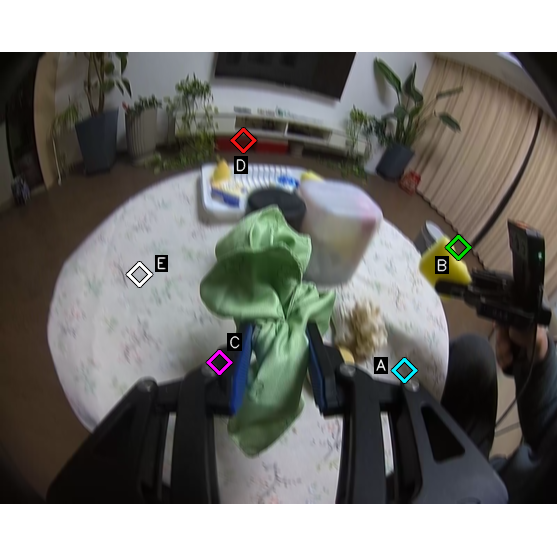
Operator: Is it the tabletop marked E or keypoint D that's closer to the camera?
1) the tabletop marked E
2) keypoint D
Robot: 1) the tabletop marked E
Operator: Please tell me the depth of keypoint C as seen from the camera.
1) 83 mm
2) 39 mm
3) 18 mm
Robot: 1) 83 mm
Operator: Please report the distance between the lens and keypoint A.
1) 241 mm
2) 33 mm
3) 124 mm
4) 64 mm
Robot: 1) 241 mm
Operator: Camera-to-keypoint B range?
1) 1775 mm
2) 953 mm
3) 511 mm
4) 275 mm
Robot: 1) 1775 mm
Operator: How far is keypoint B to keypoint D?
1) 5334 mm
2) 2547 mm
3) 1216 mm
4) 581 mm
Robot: 2) 2547 mm
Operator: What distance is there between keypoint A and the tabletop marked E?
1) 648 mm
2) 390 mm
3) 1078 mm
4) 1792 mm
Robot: 2) 390 mm
